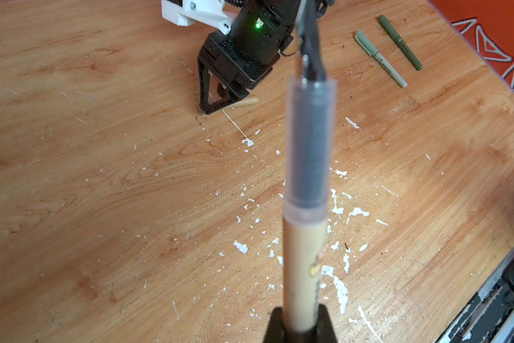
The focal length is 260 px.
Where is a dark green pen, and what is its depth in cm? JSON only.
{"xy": [383, 20], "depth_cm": 53.1}
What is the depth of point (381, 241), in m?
0.364
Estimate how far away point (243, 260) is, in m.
0.319
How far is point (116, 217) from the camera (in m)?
0.308
